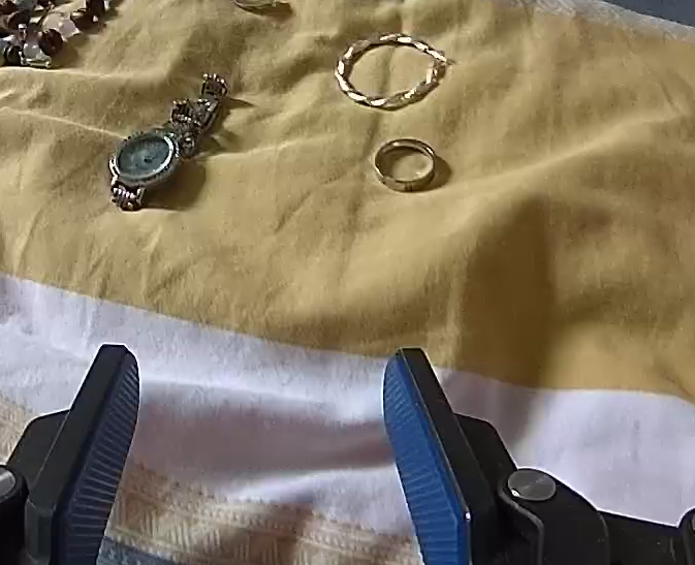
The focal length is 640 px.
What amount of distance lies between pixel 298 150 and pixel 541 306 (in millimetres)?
92

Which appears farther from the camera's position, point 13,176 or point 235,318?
point 13,176

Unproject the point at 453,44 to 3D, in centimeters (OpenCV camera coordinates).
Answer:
(4.3, -9.0, 23.2)

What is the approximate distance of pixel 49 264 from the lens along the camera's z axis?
0.182m

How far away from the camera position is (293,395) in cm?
15.9

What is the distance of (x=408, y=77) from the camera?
0.740ft

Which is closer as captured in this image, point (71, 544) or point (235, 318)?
point (71, 544)

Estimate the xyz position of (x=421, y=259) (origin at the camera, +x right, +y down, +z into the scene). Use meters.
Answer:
(0.020, -0.006, 0.174)

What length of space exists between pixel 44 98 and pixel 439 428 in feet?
0.650

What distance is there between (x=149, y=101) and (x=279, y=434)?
134 mm

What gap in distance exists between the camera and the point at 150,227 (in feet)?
0.609

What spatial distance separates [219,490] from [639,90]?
0.653 feet

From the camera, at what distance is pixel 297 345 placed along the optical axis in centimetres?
16.7

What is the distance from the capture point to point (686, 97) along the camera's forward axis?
216 mm

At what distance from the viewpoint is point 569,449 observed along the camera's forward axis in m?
0.159

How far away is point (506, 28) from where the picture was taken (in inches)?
9.27

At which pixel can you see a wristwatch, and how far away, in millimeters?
(160, 145), 201 millimeters

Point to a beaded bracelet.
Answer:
[56, 22]

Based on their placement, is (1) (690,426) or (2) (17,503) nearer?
(2) (17,503)
